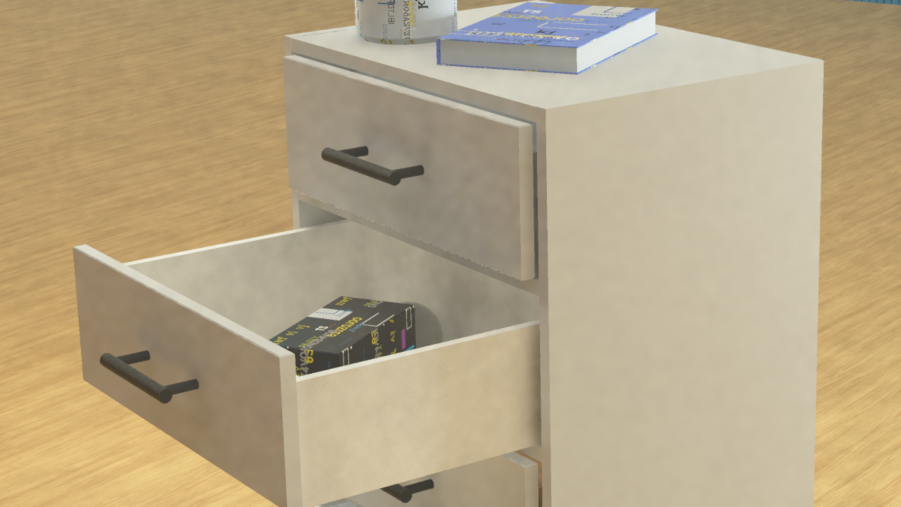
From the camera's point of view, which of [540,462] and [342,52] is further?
[540,462]

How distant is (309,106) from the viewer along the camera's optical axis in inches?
68.81

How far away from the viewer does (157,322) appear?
1588 millimetres

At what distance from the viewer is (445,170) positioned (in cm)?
158.7

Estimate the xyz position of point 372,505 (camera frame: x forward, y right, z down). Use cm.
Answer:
(177.9, -6.5, 21.2)

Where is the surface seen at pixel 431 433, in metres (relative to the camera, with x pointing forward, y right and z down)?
(1.516, -0.014, 0.129)

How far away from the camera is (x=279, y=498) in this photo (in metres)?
1.466

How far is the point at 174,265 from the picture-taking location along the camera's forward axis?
5.730ft

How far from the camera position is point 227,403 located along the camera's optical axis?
1.509m

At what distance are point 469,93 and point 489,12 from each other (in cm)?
32.4

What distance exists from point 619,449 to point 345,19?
11.149ft

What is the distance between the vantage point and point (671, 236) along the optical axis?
5.170 ft

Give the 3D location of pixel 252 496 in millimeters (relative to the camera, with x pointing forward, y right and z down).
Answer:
(2186, -205, 252)

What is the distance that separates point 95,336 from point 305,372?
24.3cm

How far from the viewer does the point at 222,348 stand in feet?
4.923

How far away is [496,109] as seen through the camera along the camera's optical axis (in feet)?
5.043

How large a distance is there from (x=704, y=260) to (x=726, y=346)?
77 mm

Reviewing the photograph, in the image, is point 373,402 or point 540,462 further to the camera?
point 540,462

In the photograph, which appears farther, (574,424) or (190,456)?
(190,456)

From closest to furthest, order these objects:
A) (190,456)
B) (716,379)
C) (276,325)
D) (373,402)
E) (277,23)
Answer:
(373,402), (716,379), (276,325), (190,456), (277,23)

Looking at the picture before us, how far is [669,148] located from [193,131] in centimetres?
235.7

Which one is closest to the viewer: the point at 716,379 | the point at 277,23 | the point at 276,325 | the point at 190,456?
the point at 716,379

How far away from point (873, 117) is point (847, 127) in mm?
93
